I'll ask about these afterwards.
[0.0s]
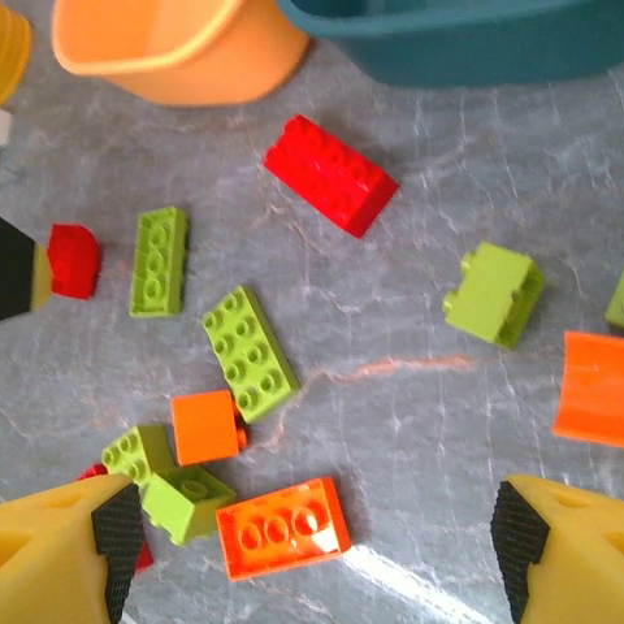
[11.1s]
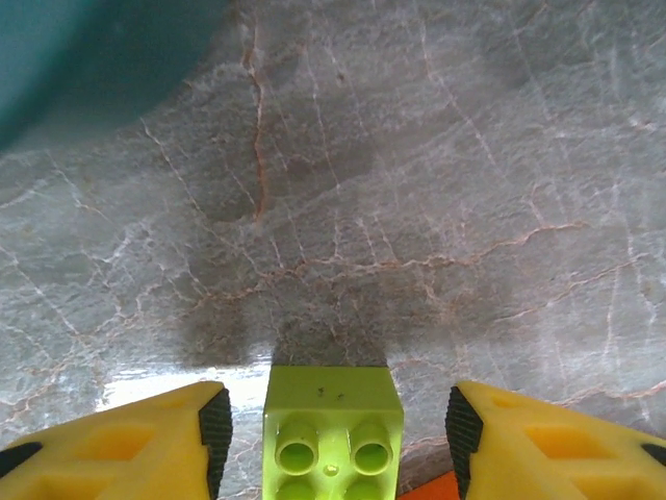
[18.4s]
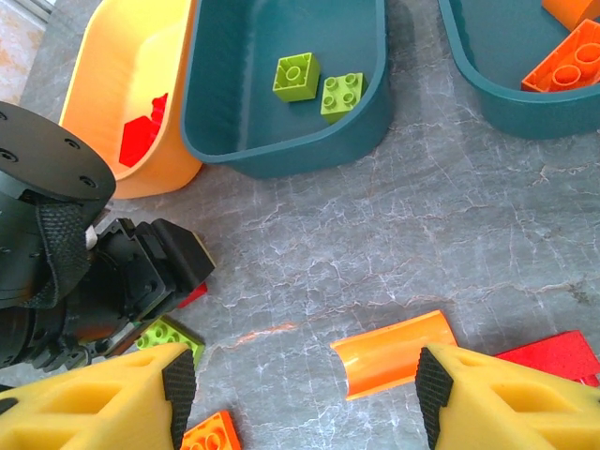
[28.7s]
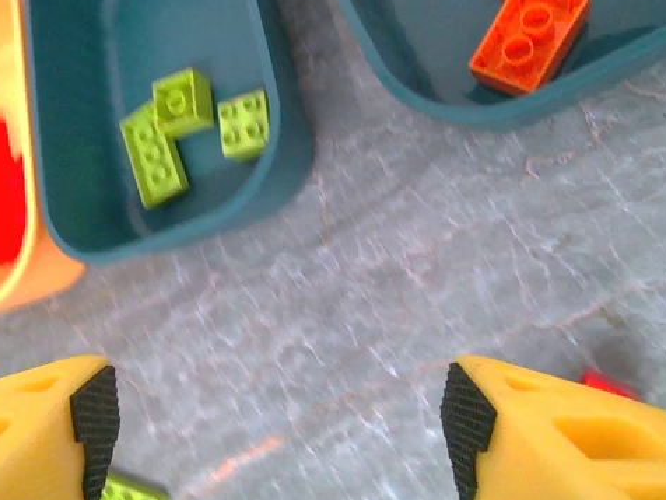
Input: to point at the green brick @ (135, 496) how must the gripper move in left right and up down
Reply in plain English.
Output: Needs 84 millimetres to the left and 237 millimetres down to point at the green brick @ (135, 496).
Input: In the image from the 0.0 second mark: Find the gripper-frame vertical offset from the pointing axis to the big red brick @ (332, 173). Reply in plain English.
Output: Offset is 26 millimetres up.
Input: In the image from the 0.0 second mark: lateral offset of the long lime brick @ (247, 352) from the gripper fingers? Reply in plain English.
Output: Should be 34 millimetres to the left.
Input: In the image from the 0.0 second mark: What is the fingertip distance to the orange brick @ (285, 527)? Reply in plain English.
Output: The orange brick @ (285, 527) is 145 millimetres away.
